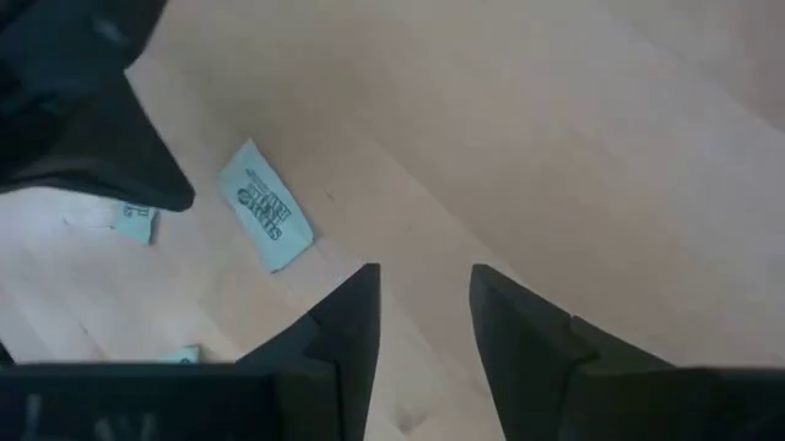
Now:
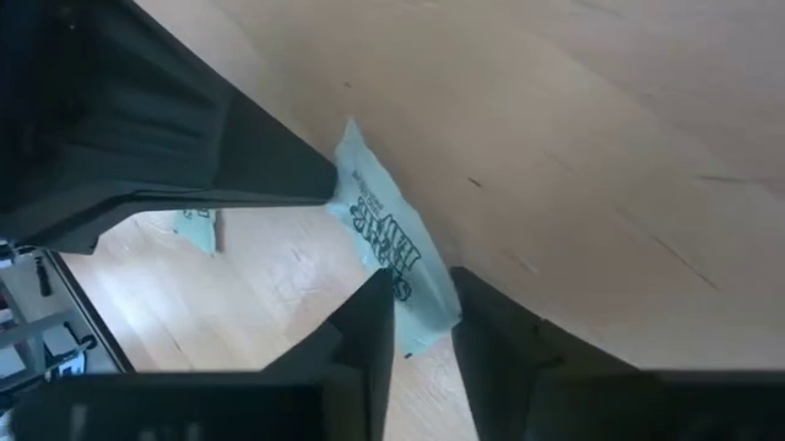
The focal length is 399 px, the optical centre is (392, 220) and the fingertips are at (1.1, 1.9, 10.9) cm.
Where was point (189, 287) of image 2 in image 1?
[113, 271]
